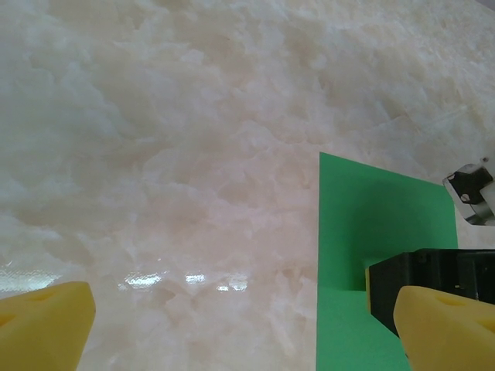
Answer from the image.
1. You're trying to reach the green paper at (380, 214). Move left or right?
Right.
2. How far ahead along the tool axis is the green paper from the TCP, in meters? Round it.
0.19 meters.
